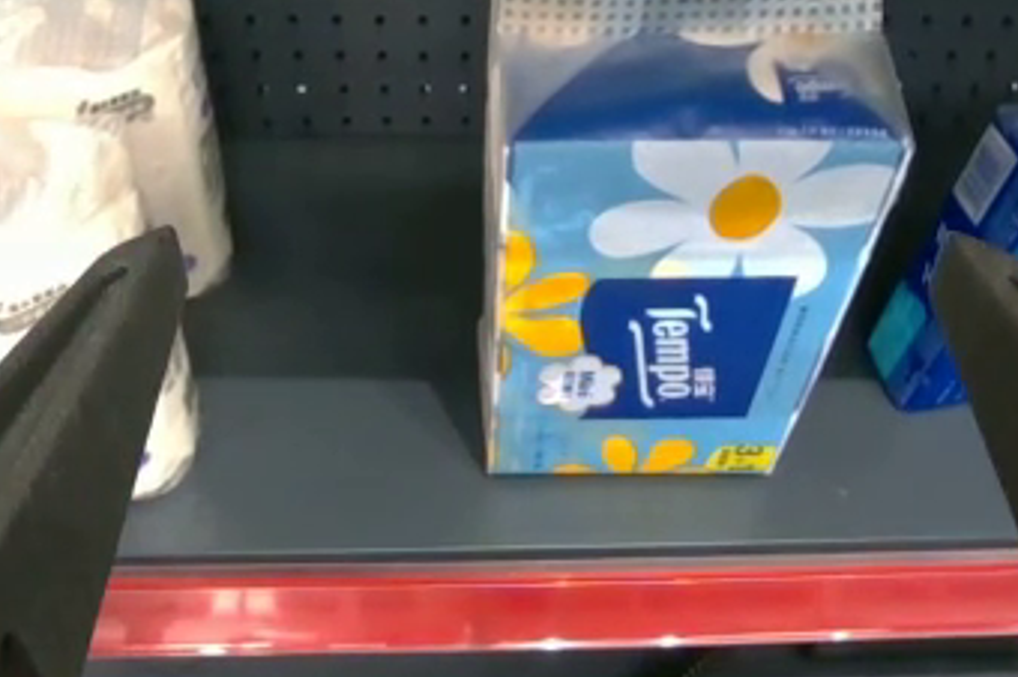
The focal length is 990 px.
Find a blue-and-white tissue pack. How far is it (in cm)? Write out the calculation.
Position in the image: (699, 118)
Endpoints: (489, 164), (905, 164)
Apparent span = 905 - 489 = 416 px
Physical span ≈ 13.8 cm
Distance from the camera = focal length * physical span / apparent span = 990 * 13.8 / 416 = 32.8 cm
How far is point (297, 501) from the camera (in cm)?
45.0
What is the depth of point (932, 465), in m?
0.472
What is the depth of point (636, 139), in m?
0.316
